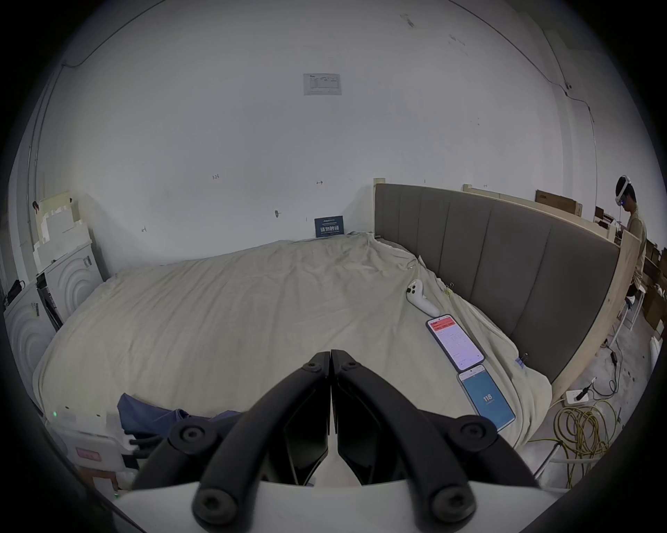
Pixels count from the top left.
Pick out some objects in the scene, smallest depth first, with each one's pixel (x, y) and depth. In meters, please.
- smartphone: [463, 354], 0.343 m
- white VR controller: [414, 295], 0.513 m
- dark blue sign: [327, 227], 1.215 m

